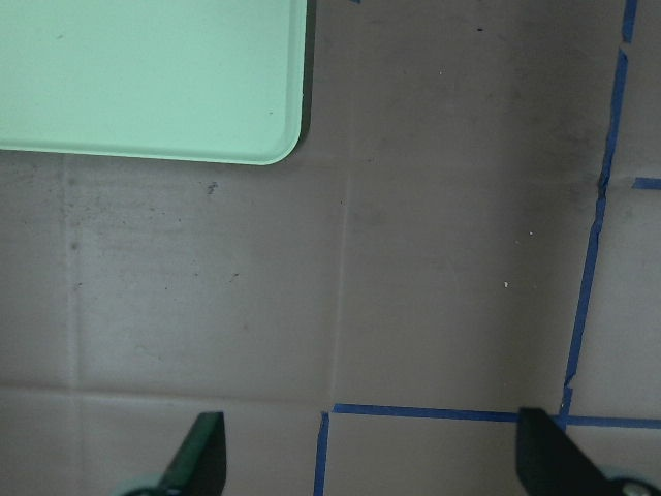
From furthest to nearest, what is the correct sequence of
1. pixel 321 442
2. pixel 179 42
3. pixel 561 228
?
pixel 321 442 → pixel 561 228 → pixel 179 42

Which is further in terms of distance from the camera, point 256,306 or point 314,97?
point 256,306

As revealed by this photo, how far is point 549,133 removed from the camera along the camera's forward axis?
0.426m

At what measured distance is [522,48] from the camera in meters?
0.412

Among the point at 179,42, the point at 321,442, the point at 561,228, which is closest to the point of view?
the point at 179,42

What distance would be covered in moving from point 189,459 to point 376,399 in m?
0.375

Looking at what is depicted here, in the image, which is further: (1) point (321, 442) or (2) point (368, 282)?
(1) point (321, 442)

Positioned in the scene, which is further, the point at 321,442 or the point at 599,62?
the point at 321,442

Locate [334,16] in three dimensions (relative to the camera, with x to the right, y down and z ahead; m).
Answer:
(-0.002, -0.194, 0.405)

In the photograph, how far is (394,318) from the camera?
455mm

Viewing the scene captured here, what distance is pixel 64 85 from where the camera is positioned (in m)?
0.409

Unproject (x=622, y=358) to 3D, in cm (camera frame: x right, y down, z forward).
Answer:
(28.0, 11.1, 46.7)

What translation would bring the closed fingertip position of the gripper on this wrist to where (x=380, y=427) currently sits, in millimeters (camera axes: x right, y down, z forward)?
(33, 122, 316)

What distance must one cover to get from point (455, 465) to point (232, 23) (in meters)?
0.470

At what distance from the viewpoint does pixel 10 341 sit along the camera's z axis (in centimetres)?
45.3

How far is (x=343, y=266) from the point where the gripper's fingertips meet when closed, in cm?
28.8

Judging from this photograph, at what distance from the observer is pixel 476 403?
1.551 ft

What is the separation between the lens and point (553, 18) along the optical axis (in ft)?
1.340

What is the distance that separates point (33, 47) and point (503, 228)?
441 mm

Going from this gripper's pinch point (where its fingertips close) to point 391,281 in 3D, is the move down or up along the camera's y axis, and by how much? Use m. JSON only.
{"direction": "up", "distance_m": 0.025}

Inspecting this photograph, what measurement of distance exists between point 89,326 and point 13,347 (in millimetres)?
78

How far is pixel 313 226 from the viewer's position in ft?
1.437

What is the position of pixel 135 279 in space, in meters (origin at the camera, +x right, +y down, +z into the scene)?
(-0.187, 0.032, 0.444)

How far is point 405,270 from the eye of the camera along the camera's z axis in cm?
44.7

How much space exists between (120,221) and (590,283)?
44.1 cm

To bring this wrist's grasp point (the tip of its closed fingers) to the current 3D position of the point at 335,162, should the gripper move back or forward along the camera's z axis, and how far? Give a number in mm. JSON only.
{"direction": "forward", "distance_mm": 268}

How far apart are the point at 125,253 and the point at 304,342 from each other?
185 millimetres
